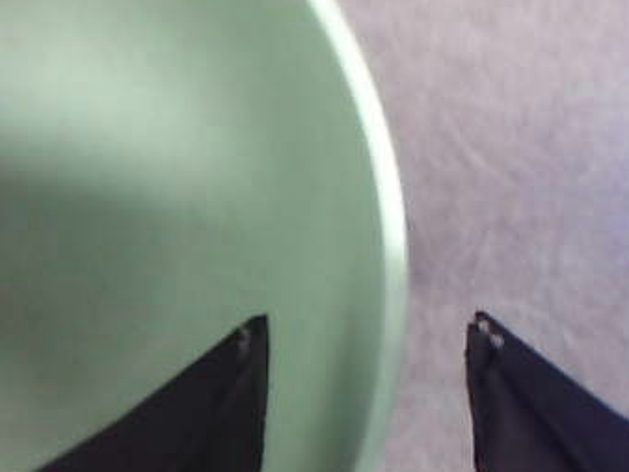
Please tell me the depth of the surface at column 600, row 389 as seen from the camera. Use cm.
Approximately 23.5 centimeters.
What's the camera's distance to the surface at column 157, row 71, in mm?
The depth is 176 millimeters.
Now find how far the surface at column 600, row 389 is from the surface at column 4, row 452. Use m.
Around 0.154 meters, point to point.
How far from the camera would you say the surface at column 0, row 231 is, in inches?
It's about 8.1 inches away.
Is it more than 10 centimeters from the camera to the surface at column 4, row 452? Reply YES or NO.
YES
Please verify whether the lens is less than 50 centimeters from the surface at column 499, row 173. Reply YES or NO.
YES
